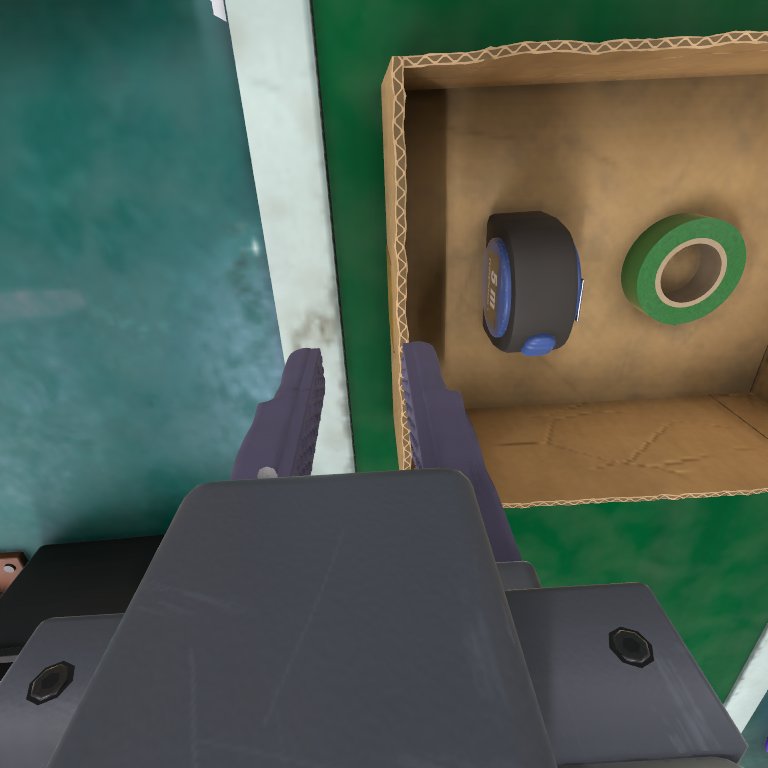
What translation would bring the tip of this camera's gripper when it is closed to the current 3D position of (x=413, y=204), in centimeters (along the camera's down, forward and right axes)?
(-9.6, 9.6, 2.4)

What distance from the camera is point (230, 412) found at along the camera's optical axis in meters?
0.33

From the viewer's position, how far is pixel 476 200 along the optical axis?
26.5 centimetres

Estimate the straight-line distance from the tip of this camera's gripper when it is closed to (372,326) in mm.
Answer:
137

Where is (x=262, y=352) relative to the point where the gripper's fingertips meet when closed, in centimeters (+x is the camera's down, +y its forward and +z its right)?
(-1.4, 14.1, -7.3)

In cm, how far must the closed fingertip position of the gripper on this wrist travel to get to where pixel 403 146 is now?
7.9

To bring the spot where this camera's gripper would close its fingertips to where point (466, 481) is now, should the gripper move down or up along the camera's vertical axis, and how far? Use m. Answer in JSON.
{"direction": "down", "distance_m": 0.017}

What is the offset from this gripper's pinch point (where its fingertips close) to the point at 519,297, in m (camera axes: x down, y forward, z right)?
(-0.035, 0.056, 0.073)

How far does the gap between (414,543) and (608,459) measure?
270 millimetres

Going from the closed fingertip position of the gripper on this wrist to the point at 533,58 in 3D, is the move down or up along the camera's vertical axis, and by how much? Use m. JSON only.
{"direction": "up", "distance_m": 0.108}

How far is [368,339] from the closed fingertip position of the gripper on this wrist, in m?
0.14

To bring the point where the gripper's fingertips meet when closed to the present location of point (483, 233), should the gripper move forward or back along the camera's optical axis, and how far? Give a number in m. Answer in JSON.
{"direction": "forward", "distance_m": 0.105}

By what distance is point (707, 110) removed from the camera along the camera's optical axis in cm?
24.8

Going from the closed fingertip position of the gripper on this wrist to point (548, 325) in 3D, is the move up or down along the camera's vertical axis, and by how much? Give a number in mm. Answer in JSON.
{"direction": "up", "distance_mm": 23}

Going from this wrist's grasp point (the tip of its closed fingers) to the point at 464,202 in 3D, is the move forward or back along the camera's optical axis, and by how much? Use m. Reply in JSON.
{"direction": "forward", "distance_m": 0.096}

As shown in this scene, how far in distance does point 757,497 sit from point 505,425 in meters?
0.25

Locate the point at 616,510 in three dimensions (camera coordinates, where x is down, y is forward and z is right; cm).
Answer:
(10.5, 38.7, 19.4)

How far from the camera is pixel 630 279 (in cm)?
27.8

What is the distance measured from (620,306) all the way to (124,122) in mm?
306

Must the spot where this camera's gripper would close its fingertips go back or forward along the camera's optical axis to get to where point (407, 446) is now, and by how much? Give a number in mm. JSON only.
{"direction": "forward", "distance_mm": 57}
